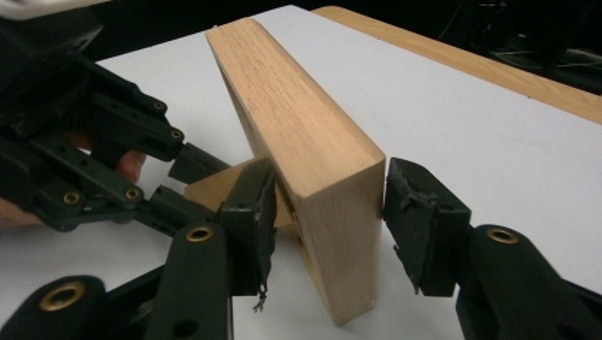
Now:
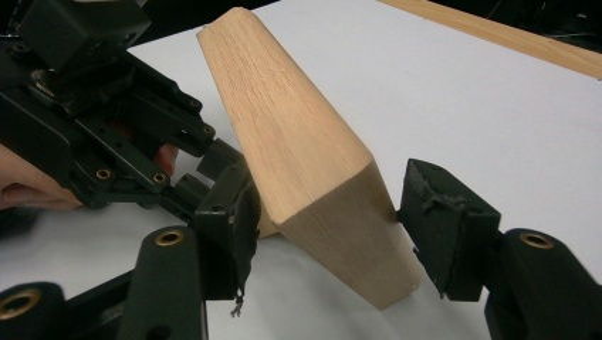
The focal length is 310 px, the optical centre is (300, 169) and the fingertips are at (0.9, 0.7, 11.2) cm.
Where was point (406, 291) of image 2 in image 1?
[365, 307]
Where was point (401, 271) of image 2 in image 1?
[368, 281]
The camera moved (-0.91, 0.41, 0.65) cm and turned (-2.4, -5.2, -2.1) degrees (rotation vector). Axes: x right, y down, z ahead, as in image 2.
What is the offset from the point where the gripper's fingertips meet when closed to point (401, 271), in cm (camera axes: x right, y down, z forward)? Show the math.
Match in image 1: (368, 281)
Lens distortion: small
With the camera's turn undone = (368, 281) rotated by (2.4, 5.2, 2.1) degrees = (393, 272)
Shift in x = 393 − 401 = -8 px, too small to triangulate
Estimated depth ≈ 12.6 cm
Right of the camera = (x − centre x) × depth ÷ focal length = (401 − 300) × 12.6 ÷ 310 = 4.1 cm
Down from the camera = (y − centre y) × depth ÷ focal length = (271 − 169) × 12.6 ÷ 310 = 4.1 cm
From the fingertips = (right, down, depth) − fingertips = (4.1, 4.1, 12.6) − (0.9, 0.7, 11.2) = (3.2, 3.4, 1.4) cm
Between the fingers? no
